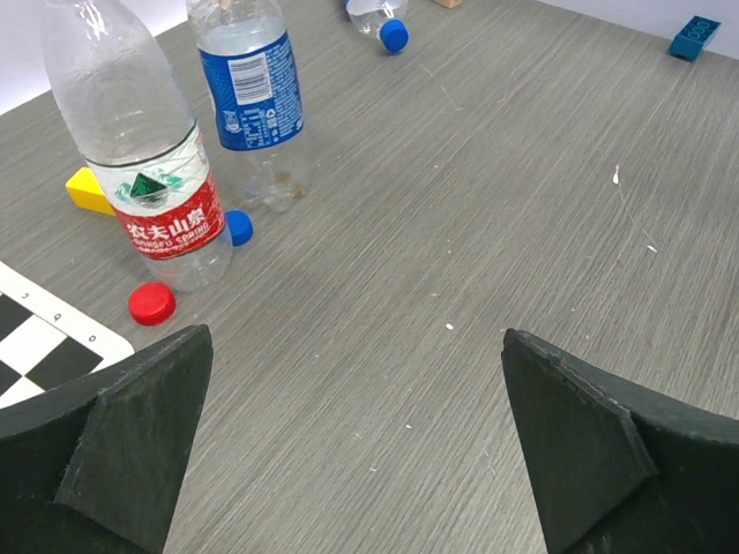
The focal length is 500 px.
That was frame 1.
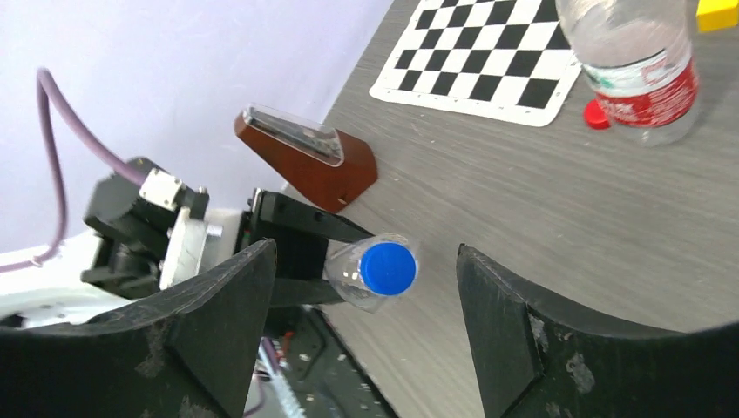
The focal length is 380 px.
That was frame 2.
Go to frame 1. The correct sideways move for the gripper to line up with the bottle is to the left.
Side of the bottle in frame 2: right.
